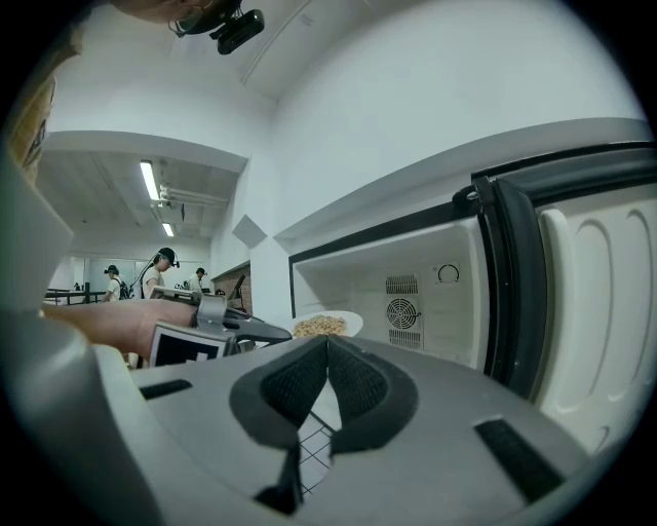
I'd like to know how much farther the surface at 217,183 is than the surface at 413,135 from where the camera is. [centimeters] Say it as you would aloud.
One hundred ninety-seven centimetres
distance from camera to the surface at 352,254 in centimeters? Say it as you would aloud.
Twenty-five centimetres
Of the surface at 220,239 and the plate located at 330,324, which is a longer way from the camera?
The surface at 220,239
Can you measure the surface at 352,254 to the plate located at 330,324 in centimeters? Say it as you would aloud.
Thirteen centimetres
